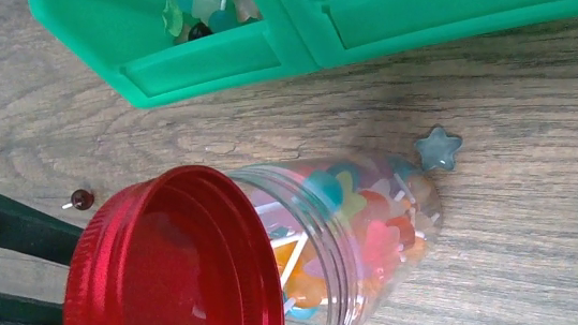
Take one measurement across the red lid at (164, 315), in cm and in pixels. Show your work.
Real size ≈ 4.9 cm
Edge pixels: (64, 315), (282, 315)
Size in pixels = 282 - 64 = 218 px
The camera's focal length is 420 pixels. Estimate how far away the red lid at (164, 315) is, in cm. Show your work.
Distance from the camera = focal length * real size / size in pixels = 420 * 4.9 / 218 = 9.4 cm
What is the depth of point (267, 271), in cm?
10.8
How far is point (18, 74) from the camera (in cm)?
33.2
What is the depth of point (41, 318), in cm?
8.0
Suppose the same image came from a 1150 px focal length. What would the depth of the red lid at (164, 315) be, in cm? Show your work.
Distance from the camera = focal length * real size / size in pixels = 1150 * 4.9 / 218 = 25.8 cm
